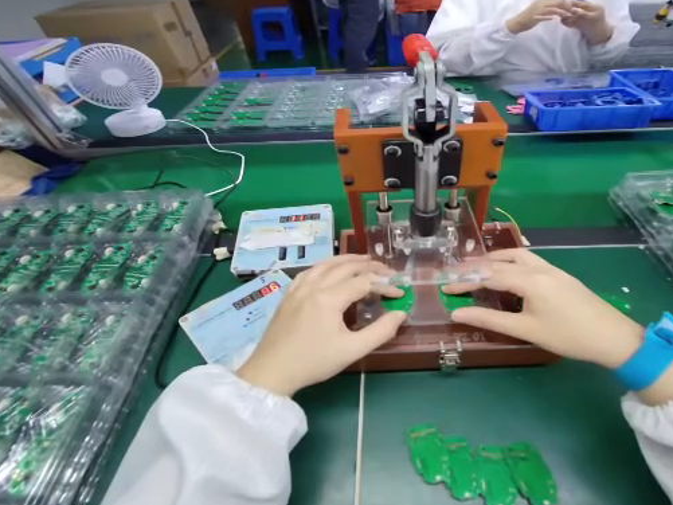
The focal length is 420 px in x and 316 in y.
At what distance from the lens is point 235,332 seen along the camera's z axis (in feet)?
1.488

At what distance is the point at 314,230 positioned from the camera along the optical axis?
0.533 m

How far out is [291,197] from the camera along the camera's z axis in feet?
2.076

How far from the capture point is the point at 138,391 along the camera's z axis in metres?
0.445

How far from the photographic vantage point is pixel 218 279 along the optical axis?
0.548 meters

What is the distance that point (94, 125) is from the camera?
93.3 centimetres

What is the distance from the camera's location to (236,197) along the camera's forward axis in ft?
2.155

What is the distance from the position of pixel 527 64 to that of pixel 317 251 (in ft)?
2.913

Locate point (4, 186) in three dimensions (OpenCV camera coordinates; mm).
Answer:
(-602, -164, 810)

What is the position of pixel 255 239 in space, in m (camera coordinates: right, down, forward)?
(-0.098, -0.024, 0.536)

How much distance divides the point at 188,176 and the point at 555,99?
2.358 feet

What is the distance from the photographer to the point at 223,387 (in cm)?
31.9

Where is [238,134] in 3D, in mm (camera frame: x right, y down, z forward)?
(-196, -308, 809)

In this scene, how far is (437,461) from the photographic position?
14.45 inches
